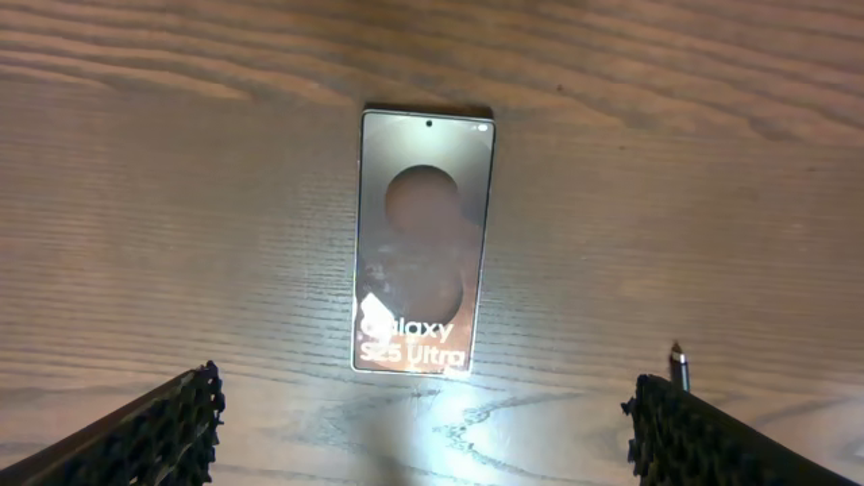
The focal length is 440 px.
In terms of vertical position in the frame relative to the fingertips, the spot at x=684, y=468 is further down.
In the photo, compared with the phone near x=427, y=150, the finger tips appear lower.
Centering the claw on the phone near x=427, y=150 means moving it 0.4cm left and 0.9cm up.
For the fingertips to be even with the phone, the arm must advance 17.9cm.
